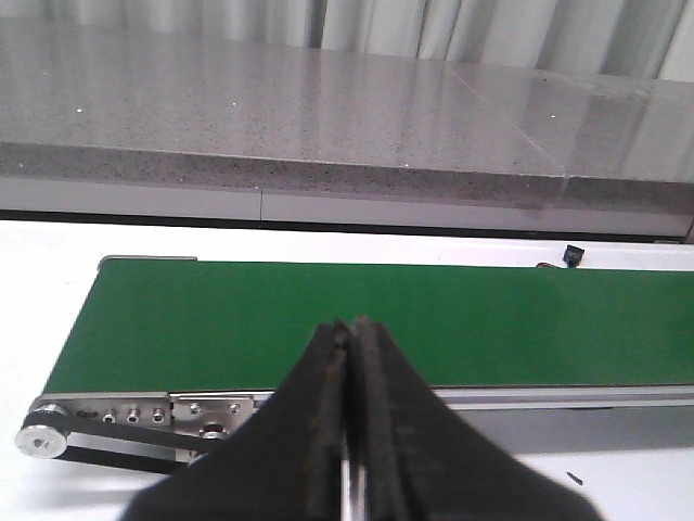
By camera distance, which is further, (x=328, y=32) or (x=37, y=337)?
(x=328, y=32)

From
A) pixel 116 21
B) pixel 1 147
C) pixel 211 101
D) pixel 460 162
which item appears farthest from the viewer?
pixel 116 21

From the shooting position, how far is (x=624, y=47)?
1289 mm

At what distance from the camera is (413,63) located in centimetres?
115.6

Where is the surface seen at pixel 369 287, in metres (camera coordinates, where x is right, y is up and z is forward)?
(0.018, -0.044, 0.458)

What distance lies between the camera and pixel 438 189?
0.651 metres

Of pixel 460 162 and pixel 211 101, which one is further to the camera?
pixel 211 101

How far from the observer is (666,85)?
4.120 feet

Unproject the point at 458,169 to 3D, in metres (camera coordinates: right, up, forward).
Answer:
(0.133, 0.080, 0.642)

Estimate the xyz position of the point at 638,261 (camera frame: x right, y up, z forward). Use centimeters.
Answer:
(37.5, -3.2, 69.3)

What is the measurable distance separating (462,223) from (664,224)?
11.23 inches

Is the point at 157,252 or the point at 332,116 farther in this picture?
the point at 332,116

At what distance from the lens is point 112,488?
351 mm

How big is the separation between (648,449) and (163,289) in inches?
16.03

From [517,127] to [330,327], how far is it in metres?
0.774

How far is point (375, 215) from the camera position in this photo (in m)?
0.672

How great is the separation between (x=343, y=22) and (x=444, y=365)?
38.53 inches

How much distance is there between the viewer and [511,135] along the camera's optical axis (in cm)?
78.2

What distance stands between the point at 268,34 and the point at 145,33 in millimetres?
251

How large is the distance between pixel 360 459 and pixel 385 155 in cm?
58.4

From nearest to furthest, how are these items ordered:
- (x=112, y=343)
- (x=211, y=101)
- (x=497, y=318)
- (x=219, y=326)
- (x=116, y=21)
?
(x=112, y=343)
(x=219, y=326)
(x=497, y=318)
(x=211, y=101)
(x=116, y=21)

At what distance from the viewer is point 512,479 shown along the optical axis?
6.2cm

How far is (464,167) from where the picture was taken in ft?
2.129
